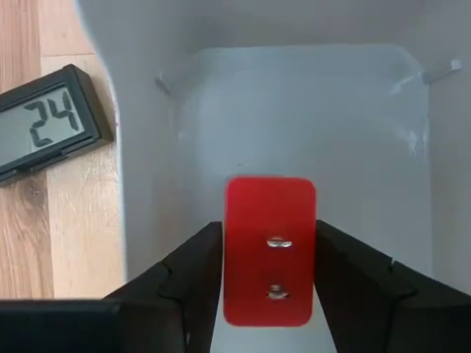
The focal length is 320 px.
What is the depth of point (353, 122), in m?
0.15
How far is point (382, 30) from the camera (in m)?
0.14
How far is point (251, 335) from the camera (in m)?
0.15
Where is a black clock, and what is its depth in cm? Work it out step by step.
Location: (35, 126)
Edges: (11, 90), (42, 167)
Size in pixels = √((42 - 11)² + (167 - 90)²) = 83 px
Real size ≈ 3.7 cm
Distance = focal length × real size / size in pixels = 320 × 3.7 / 83 = 14.3 cm
